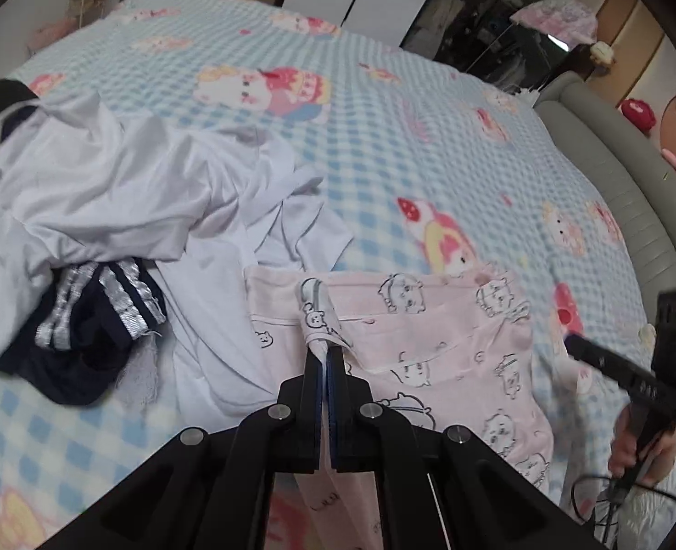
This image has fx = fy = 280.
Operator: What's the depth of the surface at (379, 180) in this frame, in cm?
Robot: 29.0 cm.
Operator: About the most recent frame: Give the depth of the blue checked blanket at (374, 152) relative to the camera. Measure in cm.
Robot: 32.5 cm.
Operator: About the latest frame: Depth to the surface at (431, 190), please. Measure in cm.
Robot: 33.7 cm.
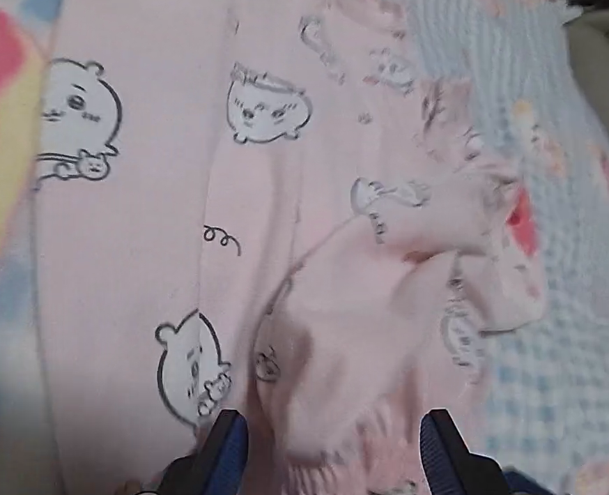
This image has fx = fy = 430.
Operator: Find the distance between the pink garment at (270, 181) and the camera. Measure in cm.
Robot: 17.3 cm.
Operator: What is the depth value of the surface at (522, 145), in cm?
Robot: 60.4 cm.
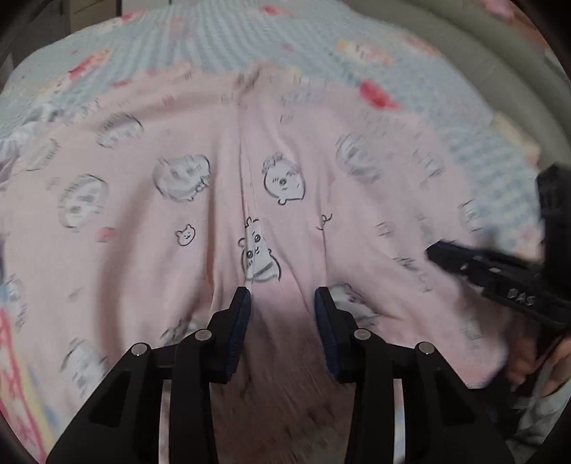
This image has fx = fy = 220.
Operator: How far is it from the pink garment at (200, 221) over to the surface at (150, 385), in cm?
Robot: 9.3 cm.
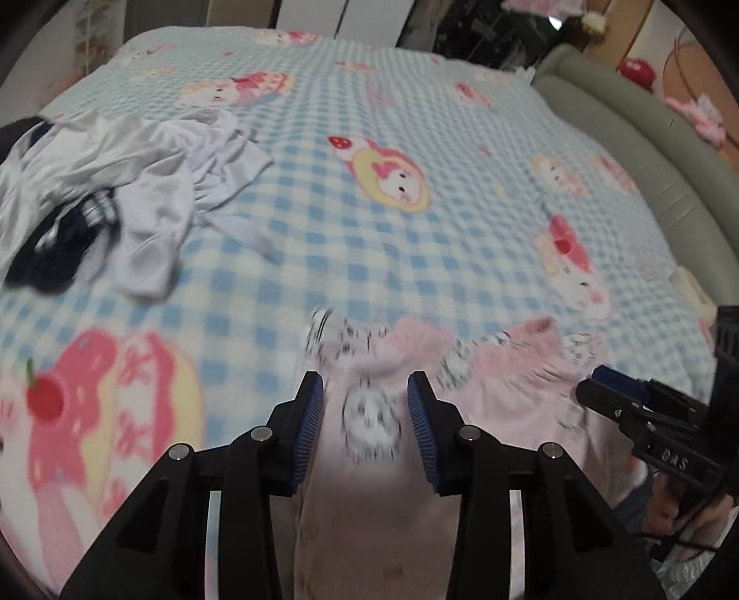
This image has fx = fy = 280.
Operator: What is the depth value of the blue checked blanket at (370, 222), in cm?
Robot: 23.1 cm.
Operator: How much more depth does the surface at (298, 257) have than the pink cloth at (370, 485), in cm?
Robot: 7.9 cm.
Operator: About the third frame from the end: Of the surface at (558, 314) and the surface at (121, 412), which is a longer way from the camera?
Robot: The surface at (558, 314).
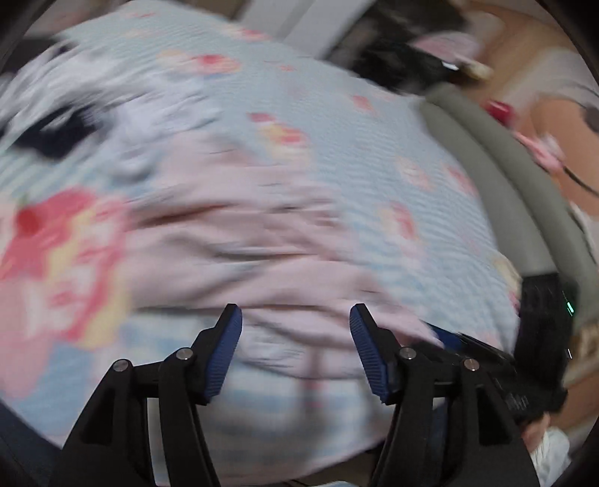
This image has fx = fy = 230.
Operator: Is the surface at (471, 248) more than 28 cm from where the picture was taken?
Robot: Yep.
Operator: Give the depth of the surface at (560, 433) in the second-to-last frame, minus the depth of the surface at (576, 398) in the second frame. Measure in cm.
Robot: -26.1 cm.
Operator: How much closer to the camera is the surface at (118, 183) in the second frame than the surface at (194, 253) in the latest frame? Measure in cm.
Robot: 3.9 cm.
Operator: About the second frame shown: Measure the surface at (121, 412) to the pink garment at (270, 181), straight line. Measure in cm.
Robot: 10.5 cm.
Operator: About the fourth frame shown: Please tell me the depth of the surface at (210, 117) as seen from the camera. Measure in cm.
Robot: 25.1 cm.
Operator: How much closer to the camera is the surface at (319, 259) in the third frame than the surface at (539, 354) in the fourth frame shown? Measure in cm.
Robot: 4.4 cm.
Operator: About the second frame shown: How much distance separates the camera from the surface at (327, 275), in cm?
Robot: 17.0 cm.
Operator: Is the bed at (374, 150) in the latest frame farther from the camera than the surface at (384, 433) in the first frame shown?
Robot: Yep.
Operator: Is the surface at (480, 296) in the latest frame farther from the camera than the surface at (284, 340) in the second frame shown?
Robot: Yep.
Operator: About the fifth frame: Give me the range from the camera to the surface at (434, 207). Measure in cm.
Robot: 54.1 cm.
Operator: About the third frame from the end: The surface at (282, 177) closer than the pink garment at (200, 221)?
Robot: Nope.
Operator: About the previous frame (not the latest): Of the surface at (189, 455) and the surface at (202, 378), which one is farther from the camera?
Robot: The surface at (202, 378).
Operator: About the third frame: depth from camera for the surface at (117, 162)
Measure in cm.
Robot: 12.9 cm.
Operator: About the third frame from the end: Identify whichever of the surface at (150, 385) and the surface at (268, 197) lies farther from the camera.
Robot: The surface at (268, 197).
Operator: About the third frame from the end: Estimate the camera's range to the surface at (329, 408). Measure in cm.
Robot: 8.9 cm.
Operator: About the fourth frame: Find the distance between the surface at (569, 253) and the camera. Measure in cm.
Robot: 34.7 cm.
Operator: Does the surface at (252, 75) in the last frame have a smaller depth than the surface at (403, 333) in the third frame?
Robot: Nope.
